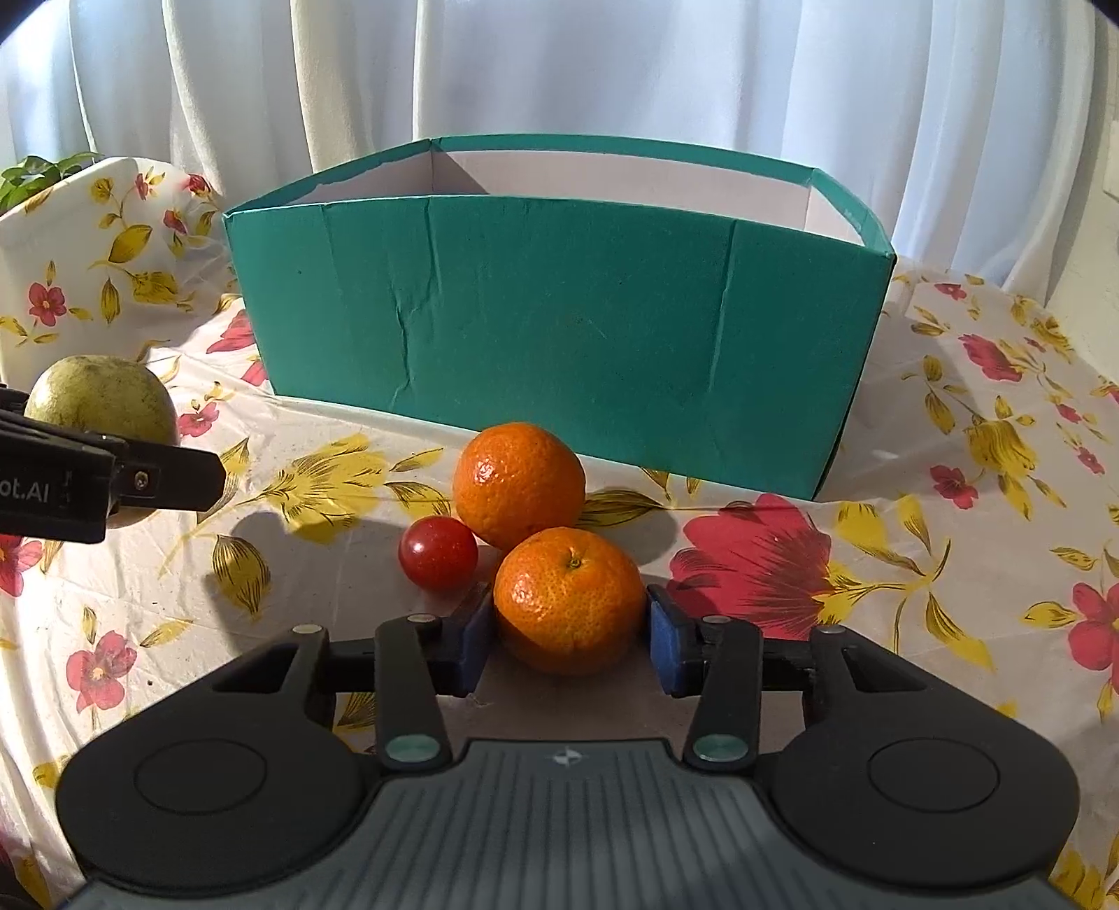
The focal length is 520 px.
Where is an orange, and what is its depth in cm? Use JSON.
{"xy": [568, 595], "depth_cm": 13.1}
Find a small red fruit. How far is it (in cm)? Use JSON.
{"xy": [437, 554], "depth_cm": 16.4}
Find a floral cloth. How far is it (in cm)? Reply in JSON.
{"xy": [961, 535], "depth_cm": 18.6}
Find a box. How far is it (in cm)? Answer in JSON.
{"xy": [673, 308], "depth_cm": 16.4}
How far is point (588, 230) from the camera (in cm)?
15.4
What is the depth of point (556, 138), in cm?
31.4
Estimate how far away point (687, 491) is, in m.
0.20
